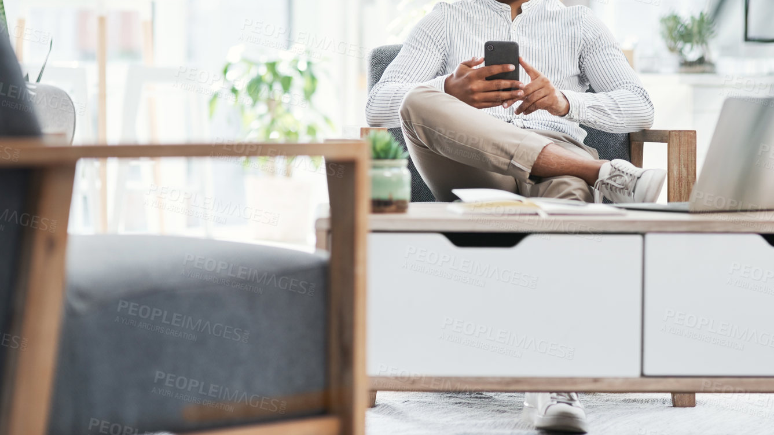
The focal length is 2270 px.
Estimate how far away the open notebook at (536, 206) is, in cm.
383.1
